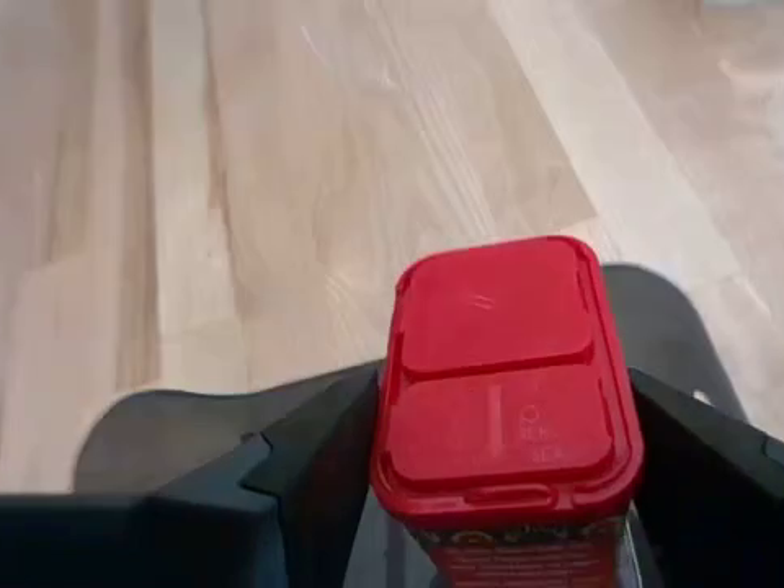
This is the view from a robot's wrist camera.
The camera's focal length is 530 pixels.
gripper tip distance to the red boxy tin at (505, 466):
3.1 centimeters
